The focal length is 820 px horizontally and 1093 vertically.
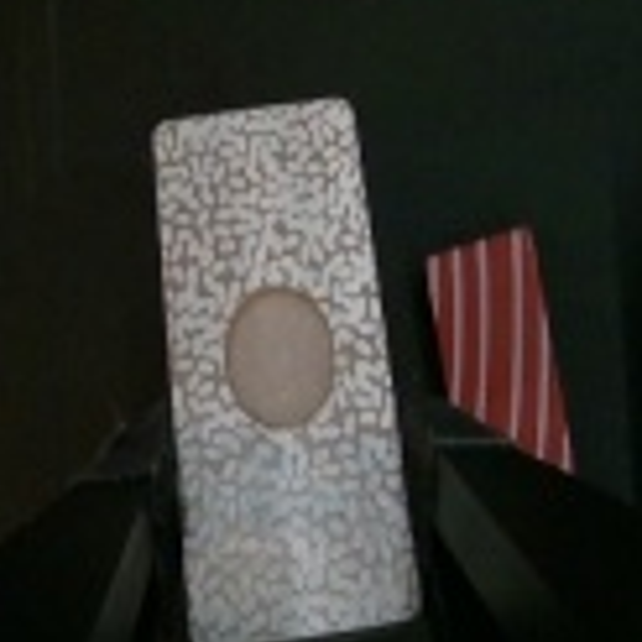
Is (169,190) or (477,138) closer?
(169,190)

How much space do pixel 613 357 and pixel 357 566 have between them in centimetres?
10.4

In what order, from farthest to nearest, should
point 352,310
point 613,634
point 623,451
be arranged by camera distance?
point 623,451 → point 352,310 → point 613,634

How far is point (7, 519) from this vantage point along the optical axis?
0.21 m

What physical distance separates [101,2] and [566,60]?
121mm

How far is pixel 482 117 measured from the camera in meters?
0.21

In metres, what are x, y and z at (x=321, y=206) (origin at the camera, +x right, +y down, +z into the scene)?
(0.000, -0.014, 0.130)

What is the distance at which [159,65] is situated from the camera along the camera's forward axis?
21.6cm

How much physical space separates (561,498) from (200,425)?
51 millimetres

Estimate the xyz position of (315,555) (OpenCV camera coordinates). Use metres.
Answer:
(-0.001, 0.025, 0.118)

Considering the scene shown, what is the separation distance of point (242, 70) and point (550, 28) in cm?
7.7

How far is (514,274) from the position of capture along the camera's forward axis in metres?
0.19

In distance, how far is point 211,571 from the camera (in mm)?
116

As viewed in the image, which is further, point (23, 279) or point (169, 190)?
point (23, 279)

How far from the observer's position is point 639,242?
0.20 m

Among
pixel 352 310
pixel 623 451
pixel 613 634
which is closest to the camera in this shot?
pixel 613 634

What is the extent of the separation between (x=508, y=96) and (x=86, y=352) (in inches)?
4.64

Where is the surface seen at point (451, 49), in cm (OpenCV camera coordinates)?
(3.2, -5.1, 20.8)

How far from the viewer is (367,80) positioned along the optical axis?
8.27 inches

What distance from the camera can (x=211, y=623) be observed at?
11.5 centimetres

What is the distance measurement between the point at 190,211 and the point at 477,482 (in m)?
0.05

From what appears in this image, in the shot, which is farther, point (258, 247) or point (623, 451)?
point (623, 451)

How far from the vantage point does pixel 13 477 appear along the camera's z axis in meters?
0.21
